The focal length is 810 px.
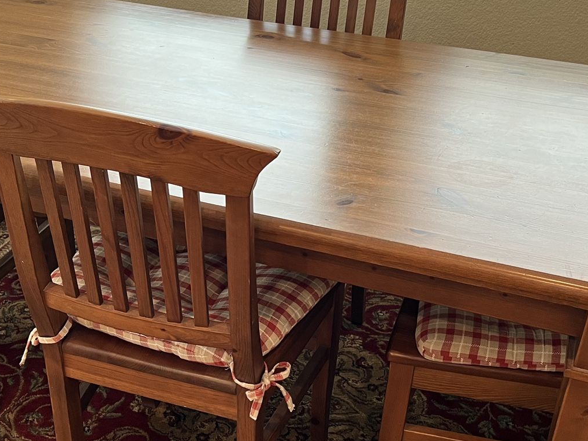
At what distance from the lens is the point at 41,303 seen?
1336 mm

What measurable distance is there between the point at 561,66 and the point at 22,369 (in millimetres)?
1518

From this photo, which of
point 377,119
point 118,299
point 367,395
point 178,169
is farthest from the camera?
point 367,395

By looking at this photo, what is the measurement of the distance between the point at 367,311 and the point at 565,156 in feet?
3.58

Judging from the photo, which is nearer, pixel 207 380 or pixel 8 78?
pixel 207 380

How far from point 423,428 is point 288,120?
62 centimetres

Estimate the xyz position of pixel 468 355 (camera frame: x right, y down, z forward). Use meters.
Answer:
(0.30, 0.23, 1.40)

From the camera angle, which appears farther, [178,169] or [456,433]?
[456,433]

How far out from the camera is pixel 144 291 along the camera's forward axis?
123 centimetres

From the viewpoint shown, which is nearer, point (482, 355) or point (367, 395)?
point (482, 355)

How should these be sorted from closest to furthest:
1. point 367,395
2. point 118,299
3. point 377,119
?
point 118,299 → point 377,119 → point 367,395

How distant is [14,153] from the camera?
3.73ft

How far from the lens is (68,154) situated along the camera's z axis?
43.2 inches

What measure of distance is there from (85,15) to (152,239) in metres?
0.68

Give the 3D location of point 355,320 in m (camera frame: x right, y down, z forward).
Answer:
(0.18, 0.30, 2.37)

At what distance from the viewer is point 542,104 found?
166 centimetres

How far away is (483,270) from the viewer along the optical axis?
3.69ft

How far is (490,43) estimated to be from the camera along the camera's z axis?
2.47 metres

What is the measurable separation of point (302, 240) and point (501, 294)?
1.01 ft

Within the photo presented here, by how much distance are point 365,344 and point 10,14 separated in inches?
50.4

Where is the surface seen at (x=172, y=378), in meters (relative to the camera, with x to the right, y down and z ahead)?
(-0.21, 0.27, 1.36)

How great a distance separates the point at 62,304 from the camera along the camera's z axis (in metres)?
1.32

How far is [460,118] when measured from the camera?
1576 mm
